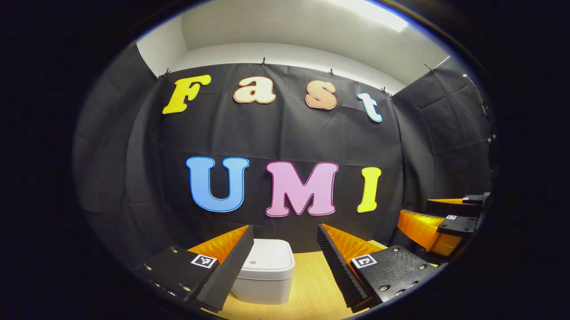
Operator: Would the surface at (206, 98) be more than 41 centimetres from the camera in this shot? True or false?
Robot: True
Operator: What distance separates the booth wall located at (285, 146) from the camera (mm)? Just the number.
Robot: 699
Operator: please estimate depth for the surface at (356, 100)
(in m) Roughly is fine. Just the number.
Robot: 0.73
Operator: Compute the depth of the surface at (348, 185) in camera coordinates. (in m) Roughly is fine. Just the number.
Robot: 0.71
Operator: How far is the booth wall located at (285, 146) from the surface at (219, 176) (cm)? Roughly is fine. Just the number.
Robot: 37
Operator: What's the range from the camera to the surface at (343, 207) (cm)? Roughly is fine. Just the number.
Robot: 71
